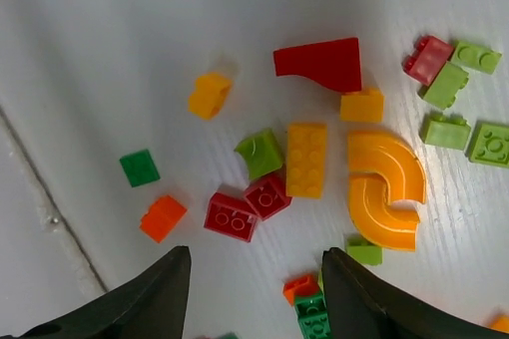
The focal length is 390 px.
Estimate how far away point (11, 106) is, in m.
0.20
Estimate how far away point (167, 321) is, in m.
0.11
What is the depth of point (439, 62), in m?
0.14
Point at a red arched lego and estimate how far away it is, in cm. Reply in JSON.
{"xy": [329, 64], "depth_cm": 14.6}
